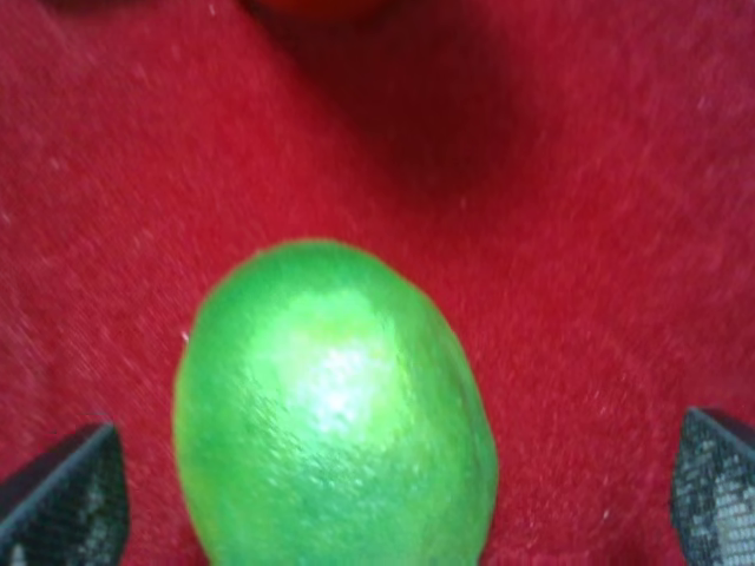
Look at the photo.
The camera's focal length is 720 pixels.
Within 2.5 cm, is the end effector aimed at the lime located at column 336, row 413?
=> Yes
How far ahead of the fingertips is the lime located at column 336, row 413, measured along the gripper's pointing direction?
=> Around 0.3 in
